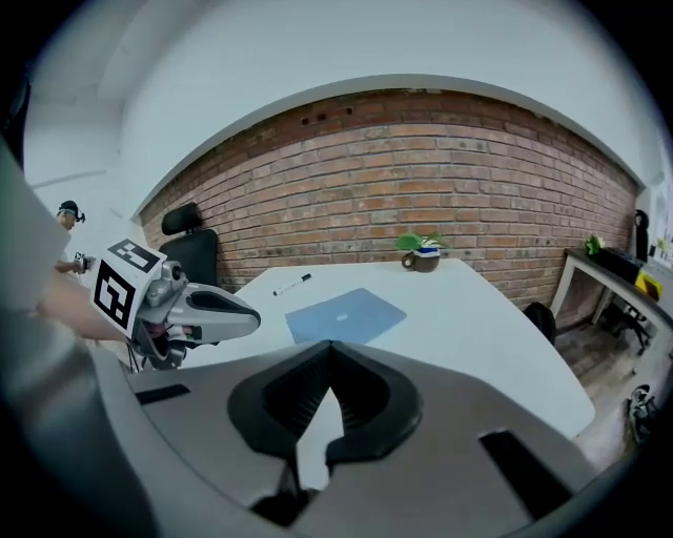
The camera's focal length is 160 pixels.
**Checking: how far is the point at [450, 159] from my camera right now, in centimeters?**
48.7 cm

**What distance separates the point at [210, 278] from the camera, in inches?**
33.2 in

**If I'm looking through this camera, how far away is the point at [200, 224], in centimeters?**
87.5 cm

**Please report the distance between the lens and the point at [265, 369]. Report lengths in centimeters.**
6.5 cm

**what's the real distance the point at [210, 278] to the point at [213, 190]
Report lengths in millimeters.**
545 mm

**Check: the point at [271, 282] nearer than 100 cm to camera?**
yep

